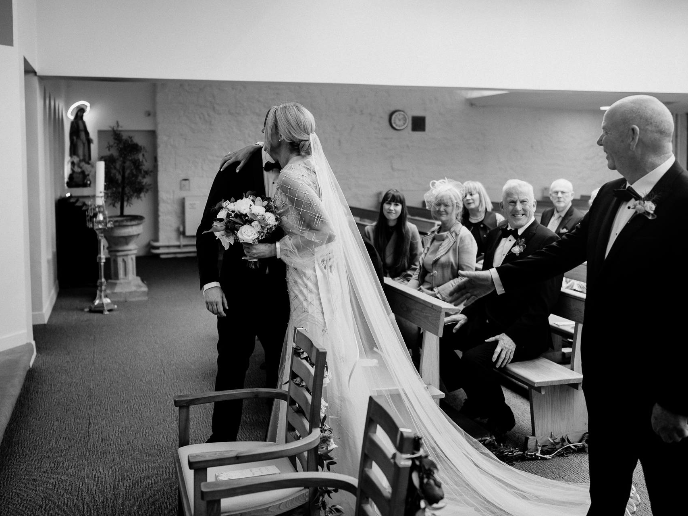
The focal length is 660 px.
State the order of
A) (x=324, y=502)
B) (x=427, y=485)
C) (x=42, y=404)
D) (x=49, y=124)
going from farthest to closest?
(x=49, y=124) > (x=42, y=404) > (x=324, y=502) > (x=427, y=485)

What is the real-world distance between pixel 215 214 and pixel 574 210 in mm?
3931

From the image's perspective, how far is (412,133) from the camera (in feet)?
39.2

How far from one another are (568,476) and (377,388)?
1.13 metres

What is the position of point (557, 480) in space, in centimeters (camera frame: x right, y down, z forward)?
(98, 102, 306)

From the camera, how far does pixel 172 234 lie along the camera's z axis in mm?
11033

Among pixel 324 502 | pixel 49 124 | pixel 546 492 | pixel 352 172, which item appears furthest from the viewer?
pixel 352 172

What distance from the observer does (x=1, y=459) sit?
3232mm

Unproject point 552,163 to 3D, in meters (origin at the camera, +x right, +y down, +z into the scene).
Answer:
(3.99, -1.81, 12.70)

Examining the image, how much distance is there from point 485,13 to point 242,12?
7.17ft

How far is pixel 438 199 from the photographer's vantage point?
438 cm

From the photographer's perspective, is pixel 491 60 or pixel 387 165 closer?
pixel 491 60

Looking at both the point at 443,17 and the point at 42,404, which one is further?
the point at 443,17

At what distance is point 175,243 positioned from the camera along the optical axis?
11.1m

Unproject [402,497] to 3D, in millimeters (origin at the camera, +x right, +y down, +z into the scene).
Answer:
(132, 545, 1513)

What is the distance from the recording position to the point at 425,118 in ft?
39.2

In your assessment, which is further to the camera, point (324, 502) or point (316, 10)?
point (316, 10)

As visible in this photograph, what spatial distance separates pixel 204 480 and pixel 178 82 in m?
4.45

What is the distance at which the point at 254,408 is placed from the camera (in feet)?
13.1

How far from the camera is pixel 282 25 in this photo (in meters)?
5.65

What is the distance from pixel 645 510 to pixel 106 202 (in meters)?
9.51

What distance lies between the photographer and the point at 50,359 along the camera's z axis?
16.4ft

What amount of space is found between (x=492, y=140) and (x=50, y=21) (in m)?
8.70
